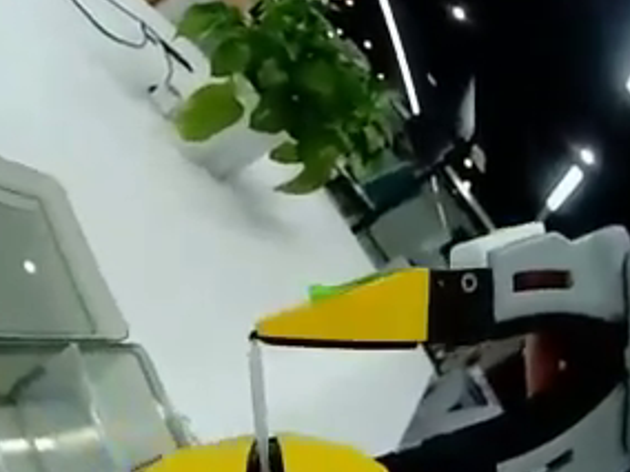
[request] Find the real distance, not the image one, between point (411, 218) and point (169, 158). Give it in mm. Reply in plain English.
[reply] It comes to 5196 mm.
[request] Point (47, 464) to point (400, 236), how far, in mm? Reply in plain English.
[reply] They're about 5510 mm apart.
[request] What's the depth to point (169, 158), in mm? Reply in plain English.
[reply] Roughly 550 mm from the viewpoint.
